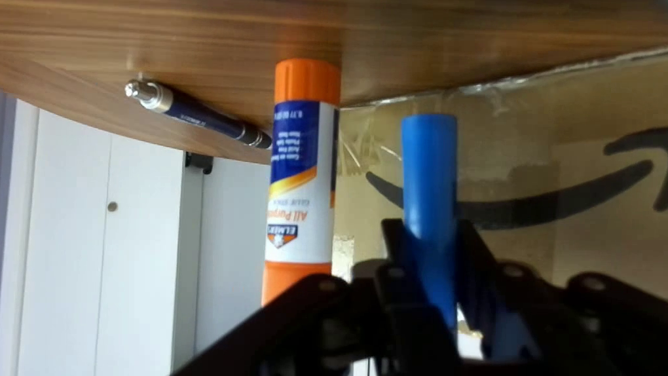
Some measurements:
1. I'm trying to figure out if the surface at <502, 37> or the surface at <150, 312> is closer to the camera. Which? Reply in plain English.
The surface at <502, 37> is nearer the lens.
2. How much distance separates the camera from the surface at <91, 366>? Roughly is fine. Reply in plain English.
Around 2.5 metres.
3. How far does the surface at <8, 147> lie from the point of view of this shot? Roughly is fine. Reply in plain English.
Approximately 2.6 metres.
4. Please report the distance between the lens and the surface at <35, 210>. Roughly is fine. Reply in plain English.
2.6 metres.
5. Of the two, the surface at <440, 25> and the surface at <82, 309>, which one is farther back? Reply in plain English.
the surface at <82, 309>
